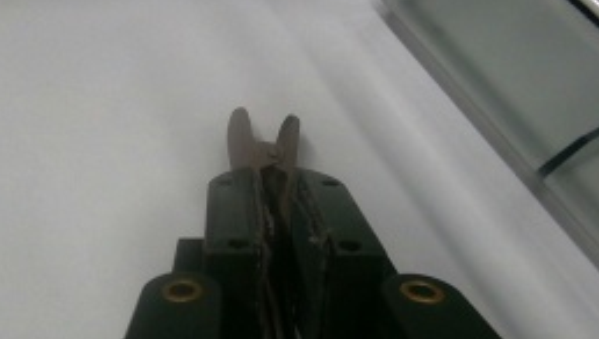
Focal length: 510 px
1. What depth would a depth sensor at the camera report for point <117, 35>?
About 135 millimetres
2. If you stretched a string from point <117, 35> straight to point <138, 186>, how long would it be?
About 47 millimetres
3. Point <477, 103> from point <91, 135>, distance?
About 97 millimetres
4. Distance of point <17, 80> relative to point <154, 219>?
About 56 millimetres
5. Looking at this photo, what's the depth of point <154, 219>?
About 113 millimetres
